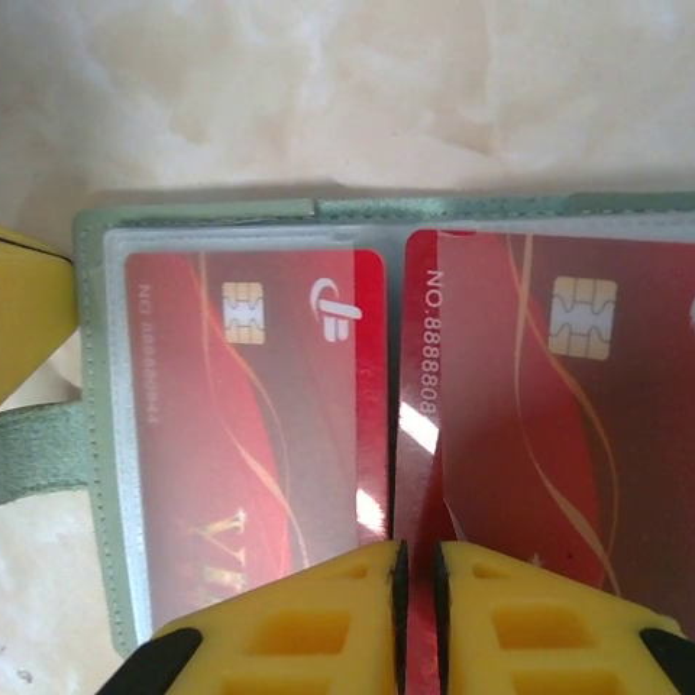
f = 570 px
<question>Would the left-right distance between the red card @ (259,346) and the green strap @ (28,449) start shrinking if the red card @ (259,346) rolled toward the left of the picture?</question>
<answer>Yes</answer>
<question>With x set to the red card @ (259,346)'s center column, would img[:, x:] contain the green strap @ (28,449)'s center?</question>
<answer>No</answer>
